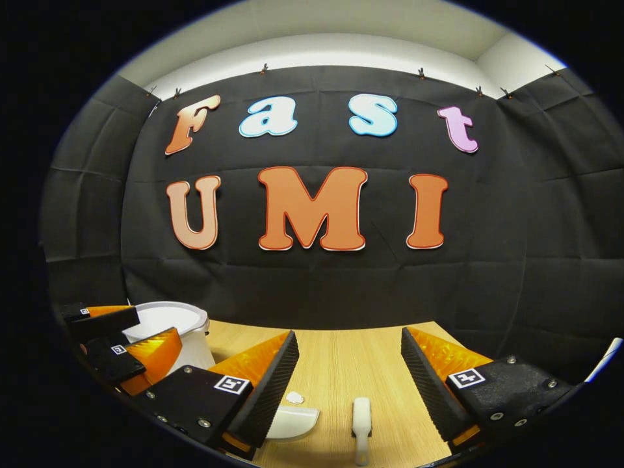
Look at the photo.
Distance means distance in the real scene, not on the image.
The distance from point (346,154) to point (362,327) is 27.2 inches.
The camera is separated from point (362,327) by 26.9 inches.
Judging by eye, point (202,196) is 24.1 inches from the camera.
